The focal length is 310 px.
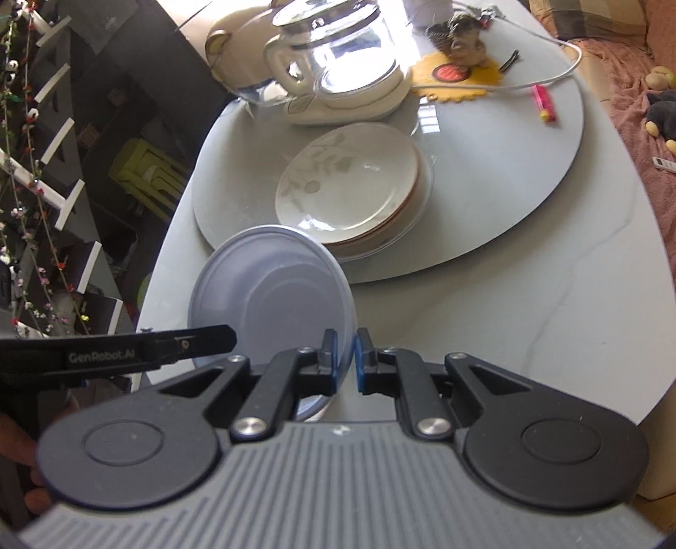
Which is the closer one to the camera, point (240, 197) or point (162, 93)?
point (240, 197)

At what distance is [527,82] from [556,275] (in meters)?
0.333

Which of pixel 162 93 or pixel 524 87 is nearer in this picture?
pixel 524 87

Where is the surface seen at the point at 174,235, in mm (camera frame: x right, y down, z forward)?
(-352, -53, 590)

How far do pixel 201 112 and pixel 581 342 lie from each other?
1874mm

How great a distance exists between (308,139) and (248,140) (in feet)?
0.528

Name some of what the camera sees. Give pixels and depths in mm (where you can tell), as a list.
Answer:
- pink lighter (542, 103): 351 mm
- glass kettle (338, 55)
- yellow mat (455, 76): 447 mm

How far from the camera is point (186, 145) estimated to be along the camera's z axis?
1.829 metres

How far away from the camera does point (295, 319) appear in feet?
0.595

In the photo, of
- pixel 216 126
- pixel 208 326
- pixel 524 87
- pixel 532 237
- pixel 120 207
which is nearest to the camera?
pixel 208 326

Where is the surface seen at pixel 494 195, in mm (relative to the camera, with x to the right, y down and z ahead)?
(180, -77, 336)

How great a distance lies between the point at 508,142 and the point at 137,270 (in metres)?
2.114

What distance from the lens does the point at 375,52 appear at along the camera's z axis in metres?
0.443

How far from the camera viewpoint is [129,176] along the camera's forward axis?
1.386 m

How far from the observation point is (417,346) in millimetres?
320

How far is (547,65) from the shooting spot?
39.1cm

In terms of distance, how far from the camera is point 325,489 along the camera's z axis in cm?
4.0

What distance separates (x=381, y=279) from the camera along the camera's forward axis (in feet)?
1.202
